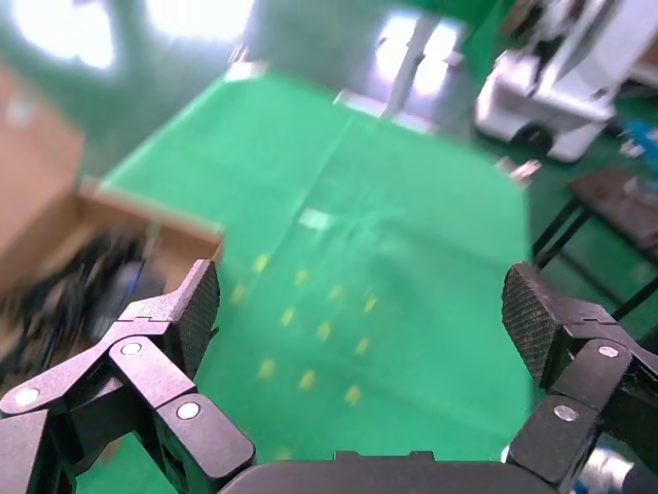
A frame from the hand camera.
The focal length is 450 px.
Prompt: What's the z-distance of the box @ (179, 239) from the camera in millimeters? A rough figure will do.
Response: 513 millimetres

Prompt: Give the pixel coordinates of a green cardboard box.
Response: I don't see the green cardboard box anywhere in the frame.

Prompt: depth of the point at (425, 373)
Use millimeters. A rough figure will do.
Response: 484 millimetres

